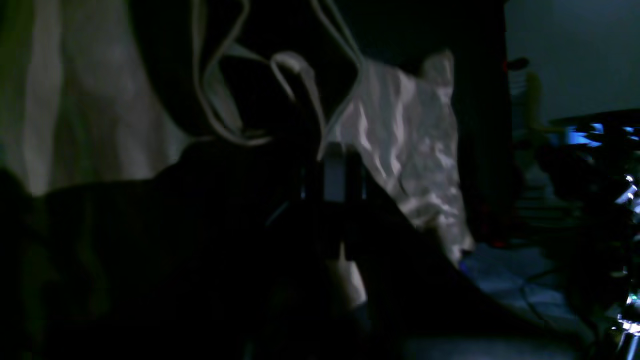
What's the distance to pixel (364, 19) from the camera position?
251 millimeters

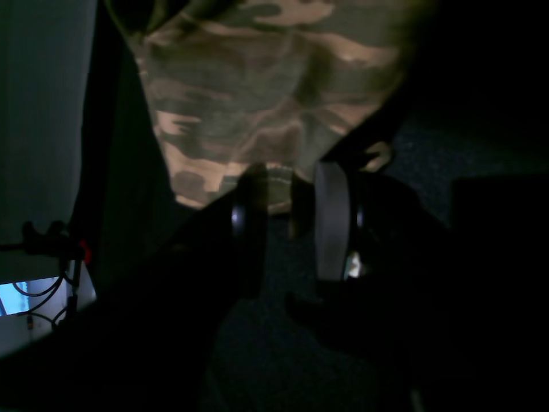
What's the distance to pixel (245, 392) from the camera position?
223 millimeters

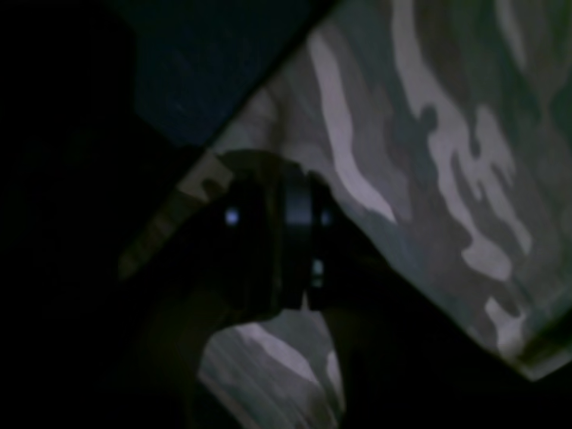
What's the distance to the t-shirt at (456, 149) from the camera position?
137 millimeters

